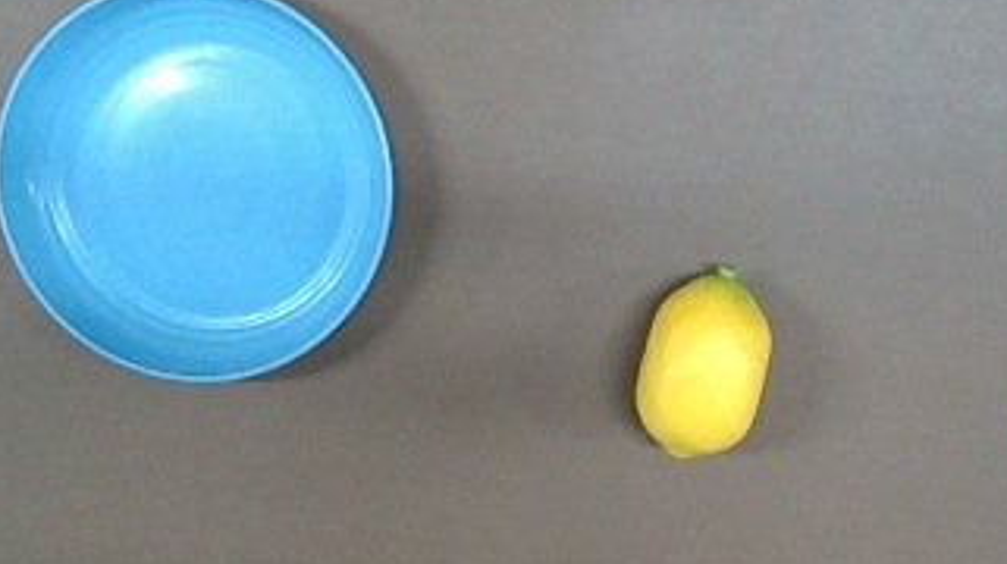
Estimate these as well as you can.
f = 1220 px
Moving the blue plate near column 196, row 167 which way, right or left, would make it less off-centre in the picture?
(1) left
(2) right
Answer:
2
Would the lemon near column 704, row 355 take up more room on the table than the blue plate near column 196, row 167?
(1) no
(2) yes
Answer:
1
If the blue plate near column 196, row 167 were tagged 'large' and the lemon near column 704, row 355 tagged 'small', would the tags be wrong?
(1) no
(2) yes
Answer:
1
